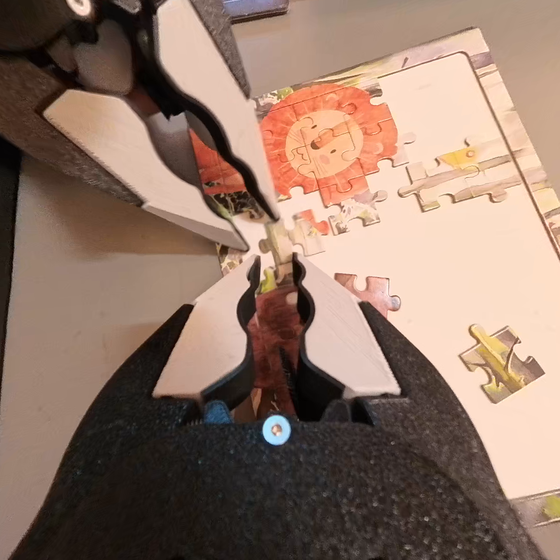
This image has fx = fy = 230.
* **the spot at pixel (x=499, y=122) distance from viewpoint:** 6.2 inches.
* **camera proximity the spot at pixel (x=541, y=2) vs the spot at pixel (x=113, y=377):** The spot at pixel (x=113, y=377).
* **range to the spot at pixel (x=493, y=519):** 1.7 inches.
